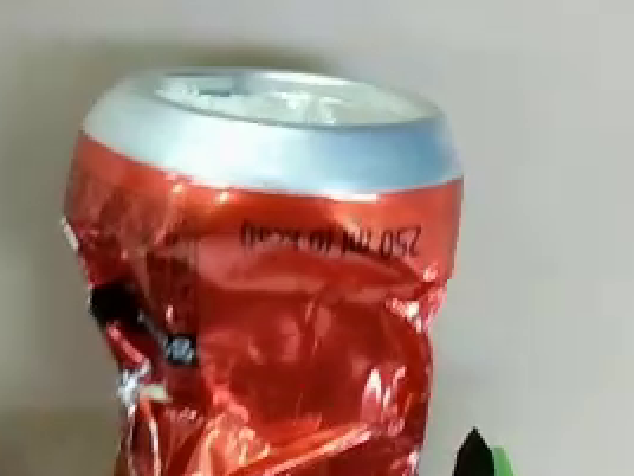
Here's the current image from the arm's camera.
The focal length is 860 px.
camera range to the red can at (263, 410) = 10.5 centimeters
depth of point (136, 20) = 13.0 centimeters
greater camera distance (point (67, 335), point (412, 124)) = point (67, 335)
